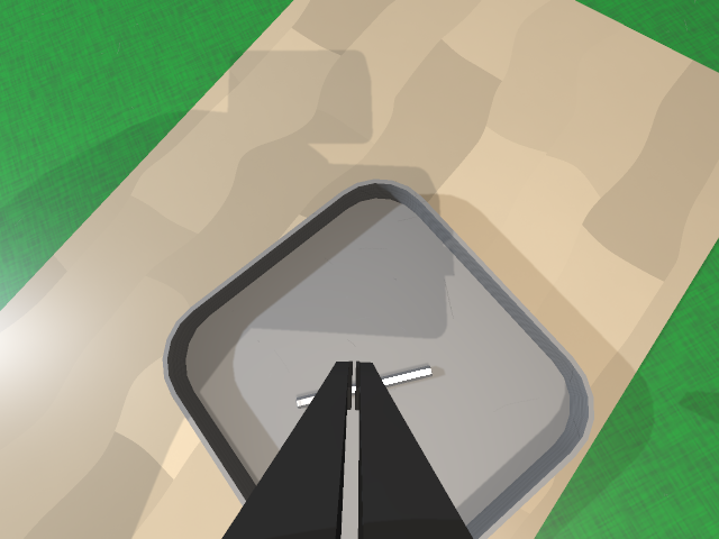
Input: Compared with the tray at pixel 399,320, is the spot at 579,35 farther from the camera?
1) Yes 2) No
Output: 1
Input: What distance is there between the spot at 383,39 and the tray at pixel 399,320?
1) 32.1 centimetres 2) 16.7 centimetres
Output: 2
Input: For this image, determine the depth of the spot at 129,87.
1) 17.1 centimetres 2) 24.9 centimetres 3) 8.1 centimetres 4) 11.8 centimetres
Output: 2
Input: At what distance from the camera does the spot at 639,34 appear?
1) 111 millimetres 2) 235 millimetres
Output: 2
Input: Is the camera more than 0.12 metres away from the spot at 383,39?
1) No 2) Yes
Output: 2
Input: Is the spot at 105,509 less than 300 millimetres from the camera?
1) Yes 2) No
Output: 1
